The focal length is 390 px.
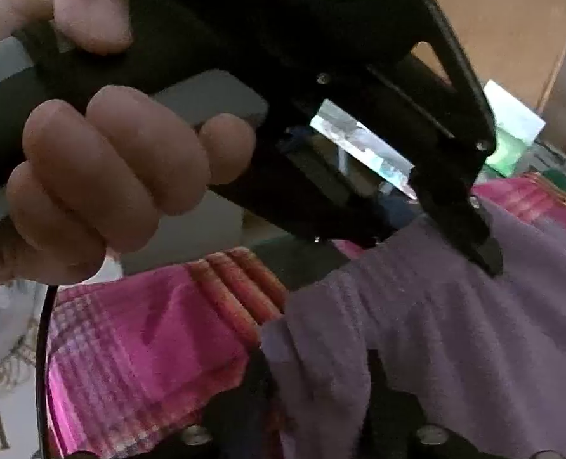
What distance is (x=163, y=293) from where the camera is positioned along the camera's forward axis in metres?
0.151

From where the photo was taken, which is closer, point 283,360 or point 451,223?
point 283,360

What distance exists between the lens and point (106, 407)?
0.362ft

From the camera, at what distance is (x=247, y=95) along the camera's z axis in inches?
3.81

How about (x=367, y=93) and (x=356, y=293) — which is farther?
(x=356, y=293)

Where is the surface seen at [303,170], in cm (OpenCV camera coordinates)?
(0.8, -2.2, 14.7)

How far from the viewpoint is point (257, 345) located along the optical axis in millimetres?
138

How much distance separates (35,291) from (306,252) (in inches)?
18.27

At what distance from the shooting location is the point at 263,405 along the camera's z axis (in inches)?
3.58

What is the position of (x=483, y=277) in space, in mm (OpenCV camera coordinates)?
(81, 19, 144)

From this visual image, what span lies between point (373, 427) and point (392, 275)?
0.069 meters

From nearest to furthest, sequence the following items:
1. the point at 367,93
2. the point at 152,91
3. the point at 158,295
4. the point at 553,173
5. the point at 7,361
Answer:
1. the point at 152,91
2. the point at 367,93
3. the point at 158,295
4. the point at 553,173
5. the point at 7,361

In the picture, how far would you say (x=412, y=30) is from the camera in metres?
0.088

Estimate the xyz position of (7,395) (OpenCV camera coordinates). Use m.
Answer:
(-0.353, 0.196, 0.369)

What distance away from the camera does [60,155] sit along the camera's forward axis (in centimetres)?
6.2

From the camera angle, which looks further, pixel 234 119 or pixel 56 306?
pixel 56 306

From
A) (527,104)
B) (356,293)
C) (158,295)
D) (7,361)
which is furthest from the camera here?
(527,104)

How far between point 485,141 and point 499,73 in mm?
1092

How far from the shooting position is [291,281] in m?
0.164

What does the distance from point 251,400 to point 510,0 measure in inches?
47.23

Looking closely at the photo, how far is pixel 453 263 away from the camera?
5.73 inches

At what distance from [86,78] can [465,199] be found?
0.408ft

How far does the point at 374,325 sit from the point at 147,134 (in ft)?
0.306
